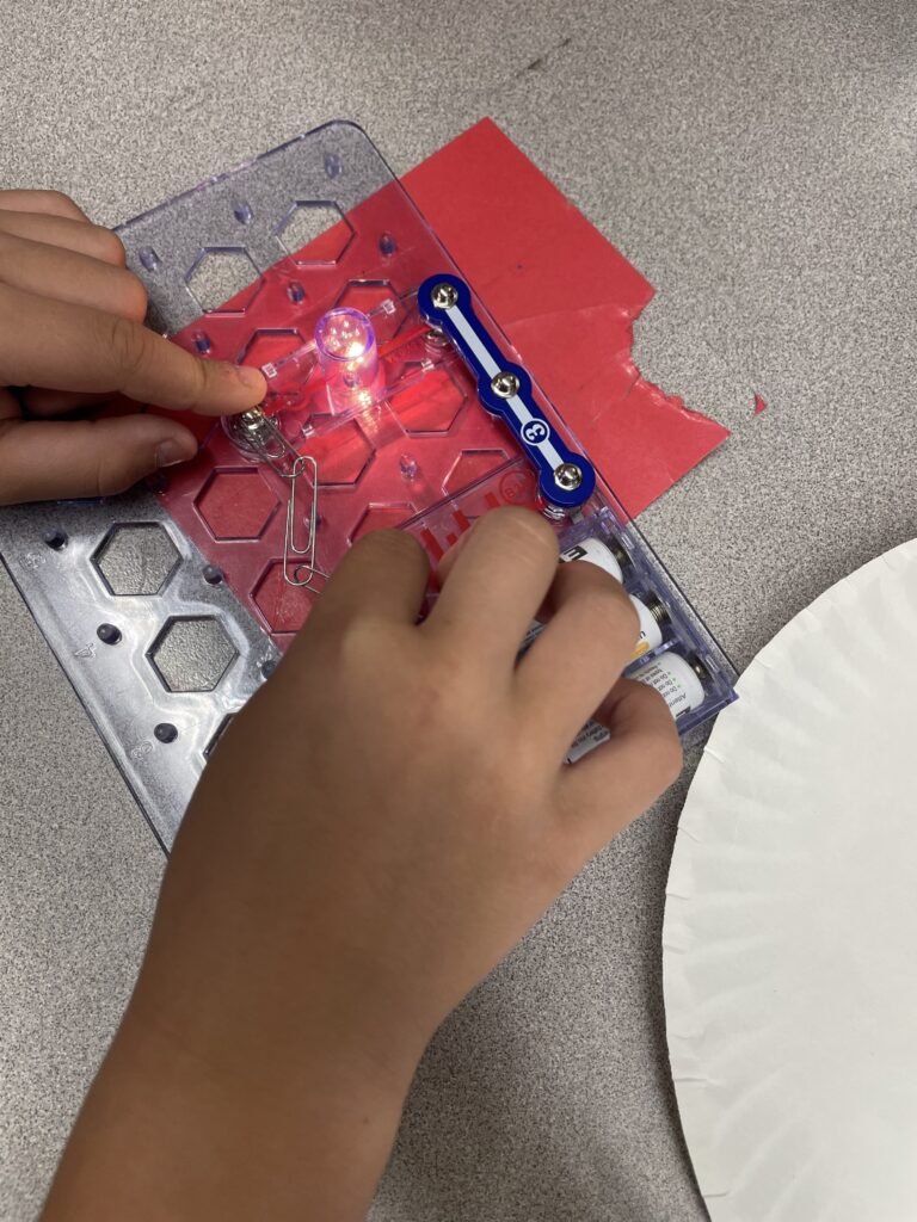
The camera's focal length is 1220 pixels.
Query: How far from the camera would you say the red construction paper near column 438, row 409 is?
Result: 30.8 centimeters.
Query: Work out how long the red construction paper near column 438, row 409 is.
Result: 13.3 centimeters.
